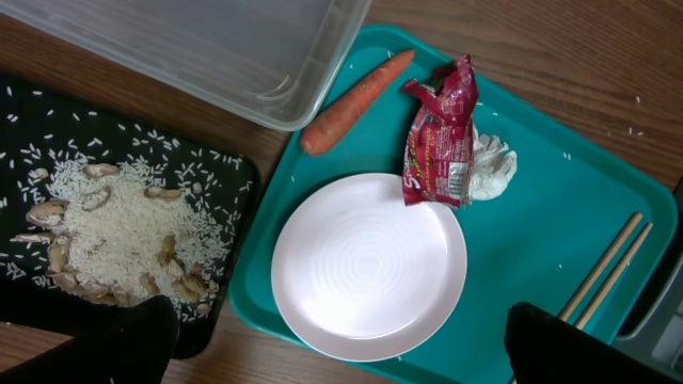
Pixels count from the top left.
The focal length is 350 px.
- In this image, how far are the gripper's fingertips from the teal tray at (541, 230)? [cm] Reply in plain English.
- 34.8 cm from the fingertips.
- In this image, how far are the gripper's fingertips from the black tray at (38, 307)? [cm] Reply in plain English.
- 34.2 cm from the fingertips.
- In this image, how far are the gripper's fingertips from the carrot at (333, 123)? [cm] Reply in plain English.
- 21.8 cm from the fingertips.
